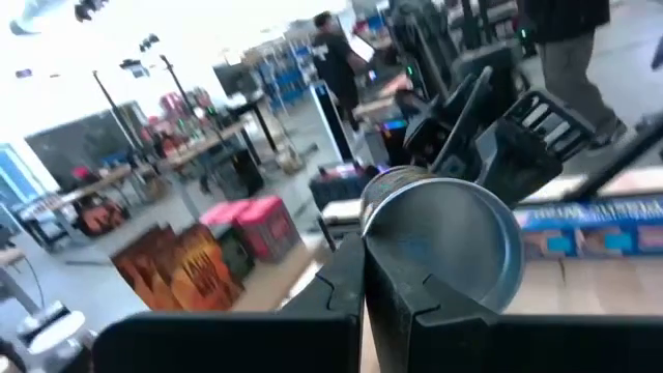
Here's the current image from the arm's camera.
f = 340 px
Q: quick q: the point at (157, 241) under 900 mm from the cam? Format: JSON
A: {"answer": true}
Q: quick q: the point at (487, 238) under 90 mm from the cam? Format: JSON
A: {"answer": false}
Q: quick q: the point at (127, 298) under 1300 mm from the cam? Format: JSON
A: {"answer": false}
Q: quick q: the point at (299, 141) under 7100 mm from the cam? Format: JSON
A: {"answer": true}
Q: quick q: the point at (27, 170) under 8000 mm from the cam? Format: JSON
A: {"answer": true}
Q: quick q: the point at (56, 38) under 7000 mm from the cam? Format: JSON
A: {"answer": true}
